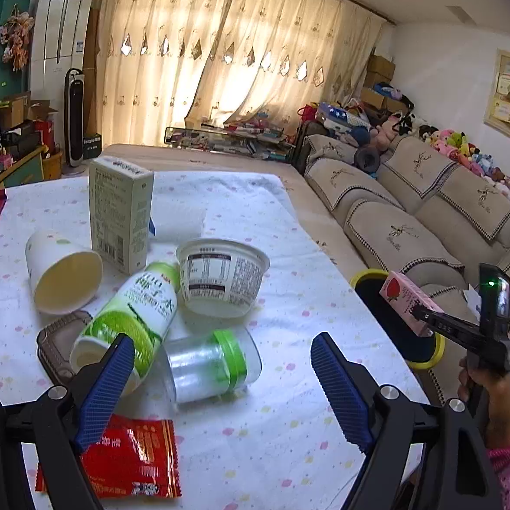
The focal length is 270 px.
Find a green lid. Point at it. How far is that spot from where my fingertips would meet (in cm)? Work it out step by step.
Where the fingertips would meet: at (220, 339), depth ≈ 13.1 cm
Green lid: at (230, 360), depth ≈ 19.1 cm
Forward = object depth − fingertip depth = 19.1 − 13.1 = 6.0 cm
Right of the fingertips ≈ 0.8 cm
Down from the fingertips ≈ 3.3 cm
Distance = √(forward² + right² + down²) = √(6.0² + 0.8² + 3.3²) = 6.9 cm
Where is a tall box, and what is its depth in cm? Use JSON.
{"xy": [119, 214], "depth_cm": 25.5}
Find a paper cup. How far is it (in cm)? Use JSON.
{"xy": [63, 272], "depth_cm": 21.8}
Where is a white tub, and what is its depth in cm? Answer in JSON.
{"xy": [222, 277], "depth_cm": 22.7}
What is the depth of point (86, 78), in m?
1.85
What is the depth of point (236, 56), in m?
2.05
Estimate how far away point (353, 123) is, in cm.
195.6
